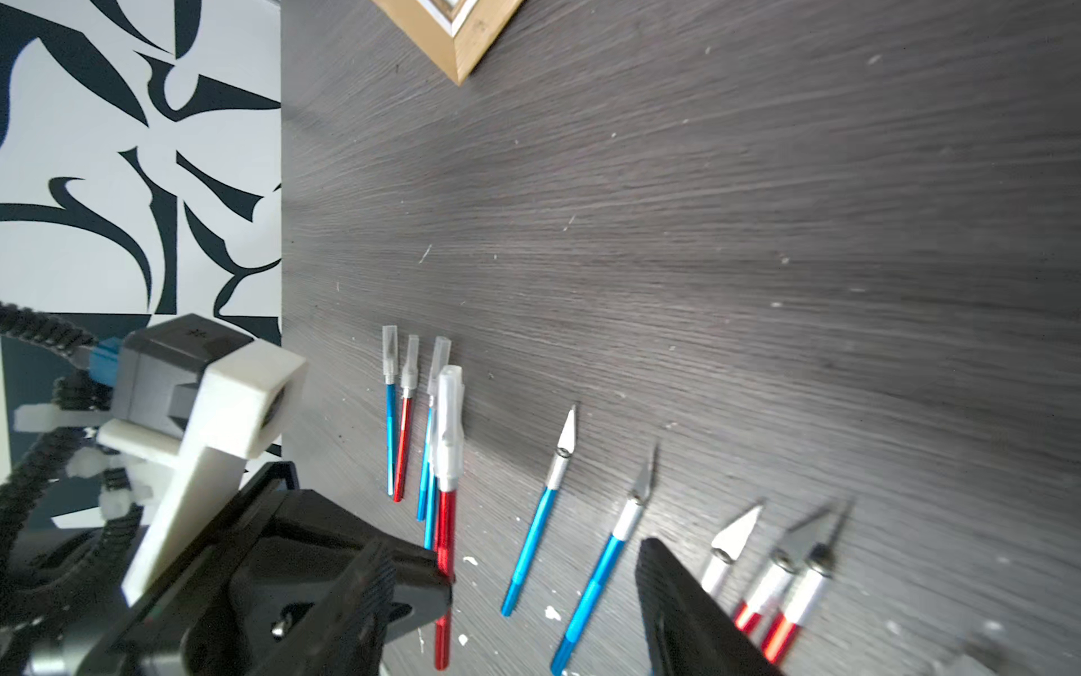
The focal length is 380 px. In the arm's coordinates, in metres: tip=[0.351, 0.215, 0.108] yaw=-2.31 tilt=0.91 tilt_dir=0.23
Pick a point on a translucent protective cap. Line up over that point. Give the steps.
Translucent protective cap: pixel (414, 339)
Spot straight below the gripper: (687, 471)
Error right in the picture ≈ -0.209 m
Error up in the picture ≈ 0.051 m
Picture right, in the arm's axes = (cos(yaw), sin(yaw)) = (cos(-2.31), sin(-2.31)) = (-0.674, -0.739)
Picture up, in the arm's axes = (-sin(yaw), cos(yaw)) = (0.739, -0.674)
Move = error right * picture right + error up * picture up = -0.209 * (-0.674, -0.739) + 0.051 * (0.739, -0.674) = (0.179, 0.120) m
Goal = tip + move = (0.351, 0.215) + (0.179, 0.120) = (0.530, 0.335) m
Length of the move = sqrt(0.179^2 + 0.120^2) = 0.216 m
Lined up already (within 0.02 m)? 0.216 >= 0.02, so no
